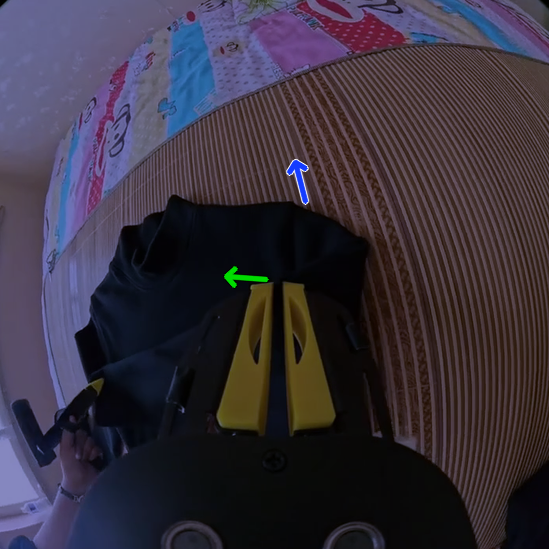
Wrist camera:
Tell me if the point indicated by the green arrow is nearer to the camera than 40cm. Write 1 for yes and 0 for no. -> 1
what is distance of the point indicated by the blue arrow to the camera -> 28.7cm, roughly.
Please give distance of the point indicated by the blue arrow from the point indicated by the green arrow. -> They're about 18.5cm apart.
